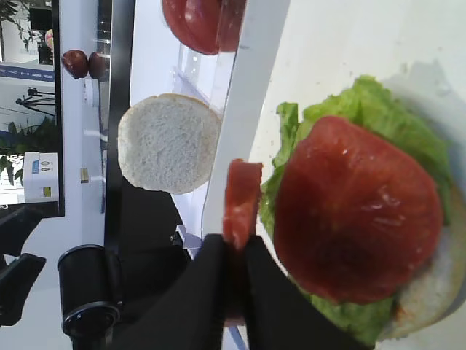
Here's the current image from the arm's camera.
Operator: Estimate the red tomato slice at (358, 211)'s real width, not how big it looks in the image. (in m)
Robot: approx. 0.061 m
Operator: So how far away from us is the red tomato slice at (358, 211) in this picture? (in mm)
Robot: approx. 128 mm
